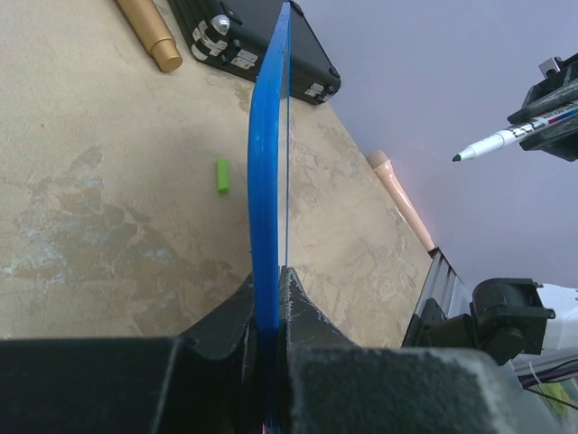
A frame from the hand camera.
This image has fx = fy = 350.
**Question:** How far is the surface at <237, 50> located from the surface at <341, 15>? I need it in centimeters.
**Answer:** 37.3cm or so.

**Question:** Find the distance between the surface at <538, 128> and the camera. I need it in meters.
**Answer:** Roughly 0.202m.

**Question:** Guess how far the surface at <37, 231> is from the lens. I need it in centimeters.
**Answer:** It's 21.2cm away.

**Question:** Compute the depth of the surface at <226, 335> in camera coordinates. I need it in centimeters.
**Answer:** It's roughly 8.0cm from the lens.

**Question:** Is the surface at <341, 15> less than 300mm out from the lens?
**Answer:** nope

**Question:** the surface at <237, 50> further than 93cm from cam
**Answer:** nope

